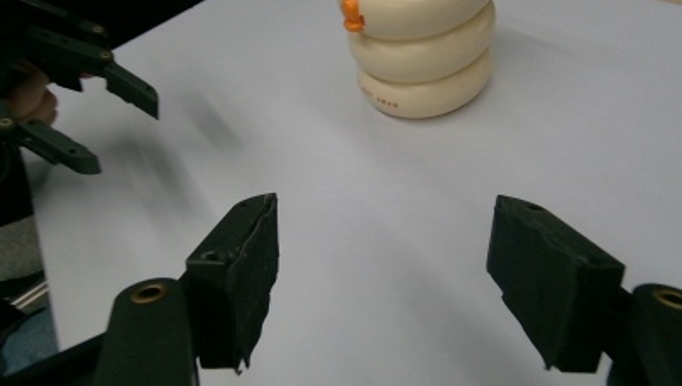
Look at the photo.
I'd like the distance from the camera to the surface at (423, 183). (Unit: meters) 0.241 m.
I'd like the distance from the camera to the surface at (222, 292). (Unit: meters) 0.068 m.
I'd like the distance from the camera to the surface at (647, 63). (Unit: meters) 0.252 m.
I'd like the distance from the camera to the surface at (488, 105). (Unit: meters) 0.267 m.
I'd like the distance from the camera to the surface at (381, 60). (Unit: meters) 0.240 m.
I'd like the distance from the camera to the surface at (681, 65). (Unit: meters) 0.244 m.
